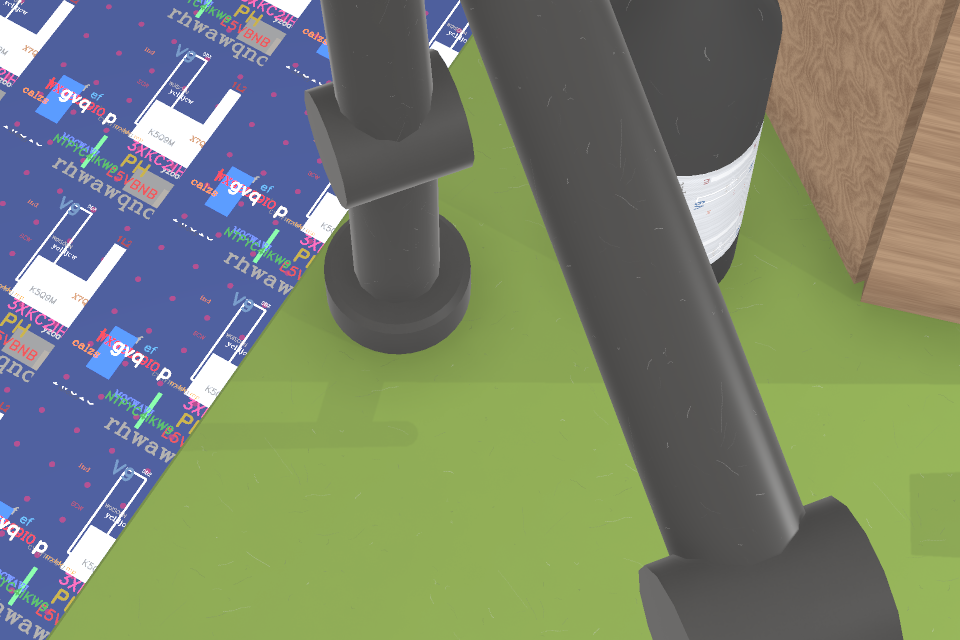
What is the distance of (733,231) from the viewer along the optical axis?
1.347 metres

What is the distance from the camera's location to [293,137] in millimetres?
2141

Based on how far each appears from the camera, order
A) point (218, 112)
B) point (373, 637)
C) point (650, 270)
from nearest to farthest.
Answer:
1. point (650, 270)
2. point (373, 637)
3. point (218, 112)

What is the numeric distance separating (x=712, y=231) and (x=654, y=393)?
531 millimetres

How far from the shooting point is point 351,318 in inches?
53.30

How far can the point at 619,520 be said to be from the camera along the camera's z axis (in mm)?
1338

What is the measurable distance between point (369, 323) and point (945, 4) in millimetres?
381

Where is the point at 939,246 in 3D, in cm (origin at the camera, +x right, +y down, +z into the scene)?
(24.5, -3.9, 131.2)

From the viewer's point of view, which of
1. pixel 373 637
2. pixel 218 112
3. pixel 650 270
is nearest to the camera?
pixel 650 270

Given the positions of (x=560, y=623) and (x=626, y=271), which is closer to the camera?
(x=626, y=271)

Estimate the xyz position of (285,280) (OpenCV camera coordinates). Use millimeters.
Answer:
(-165, -33, 2082)

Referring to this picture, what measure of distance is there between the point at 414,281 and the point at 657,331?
1.790ft

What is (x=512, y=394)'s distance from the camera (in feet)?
4.492

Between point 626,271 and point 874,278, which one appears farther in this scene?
point 874,278

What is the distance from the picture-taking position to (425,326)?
1.352m

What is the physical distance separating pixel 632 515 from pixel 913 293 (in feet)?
0.660

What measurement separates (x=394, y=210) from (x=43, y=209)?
91.6 centimetres

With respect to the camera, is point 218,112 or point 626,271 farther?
point 218,112

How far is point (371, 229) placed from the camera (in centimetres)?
128.0

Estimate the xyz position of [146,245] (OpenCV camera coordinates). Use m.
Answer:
(-0.284, -0.064, 2.095)

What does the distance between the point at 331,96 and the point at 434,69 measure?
52 millimetres

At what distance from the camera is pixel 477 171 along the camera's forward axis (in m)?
1.429

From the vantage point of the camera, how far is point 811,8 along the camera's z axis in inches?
51.51
